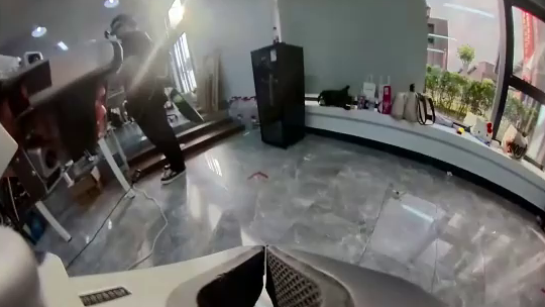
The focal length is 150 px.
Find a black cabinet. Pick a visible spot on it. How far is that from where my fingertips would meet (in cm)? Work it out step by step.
Where the fingertips would meet: pixel (255, 242), depth: about 10.7 cm
Black cabinet: pixel (282, 92), depth: about 147.3 cm
Forward = object depth - fingertip depth = 147.3 - 10.7 = 136.6 cm
Right of the fingertips: about 18.8 cm
Down from the fingertips: about -85.9 cm
Distance = sqrt(forward^2 + right^2 + down^2) = sqrt(136.6^2 + 18.8^2 + (-85.9)^2) = 162.5 cm
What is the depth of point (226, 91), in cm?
280.1
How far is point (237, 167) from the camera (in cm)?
154.4
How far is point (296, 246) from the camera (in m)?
0.775
